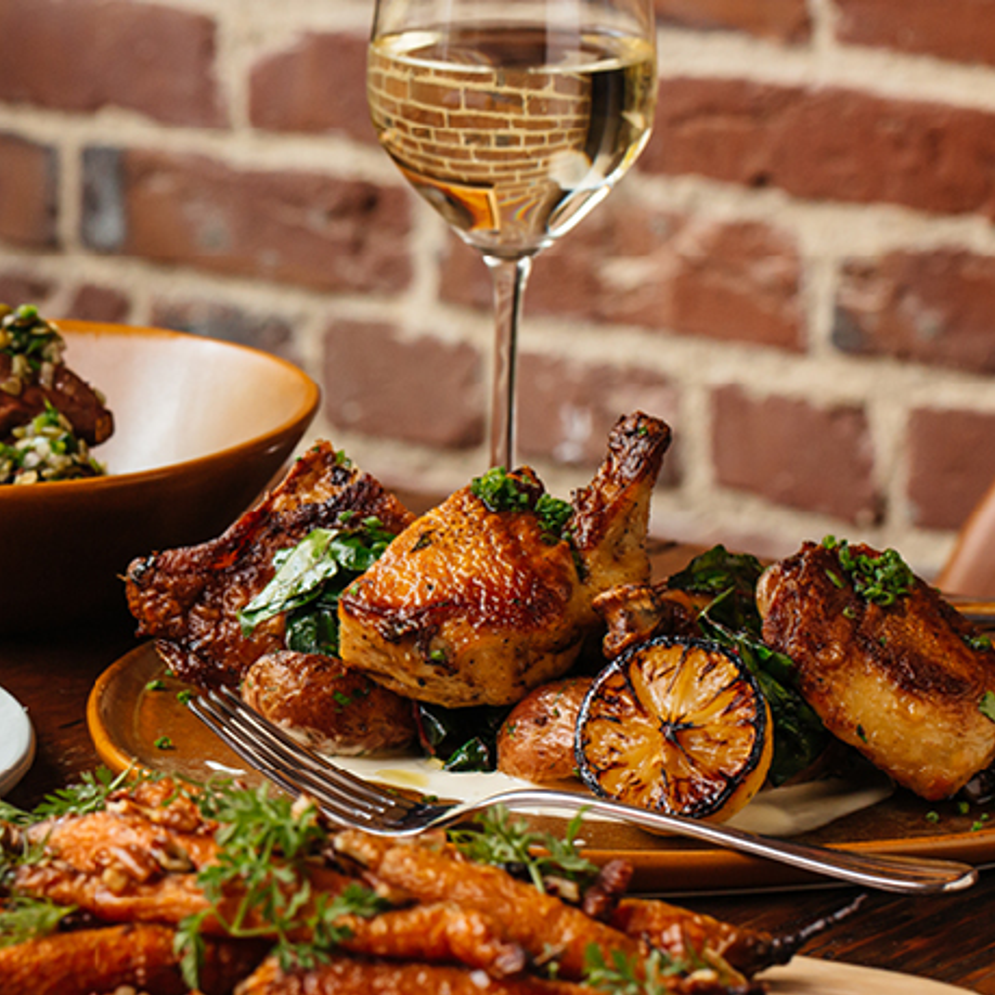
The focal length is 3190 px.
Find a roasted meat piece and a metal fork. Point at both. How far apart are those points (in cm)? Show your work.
Roasted meat piece: pixel (506, 582), depth ≈ 80.2 cm
Metal fork: pixel (423, 818), depth ≈ 73.7 cm
Gap across the image ≈ 6.1 cm
Depth gap = 80.2 - 73.7 = 6.5 cm
Distance = √(gap across the image² + depth gap²) = √(6.1² + 6.5²) = 8.9 cm
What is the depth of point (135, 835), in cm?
67.6
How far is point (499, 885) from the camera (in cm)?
66.6
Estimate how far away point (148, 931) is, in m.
0.661
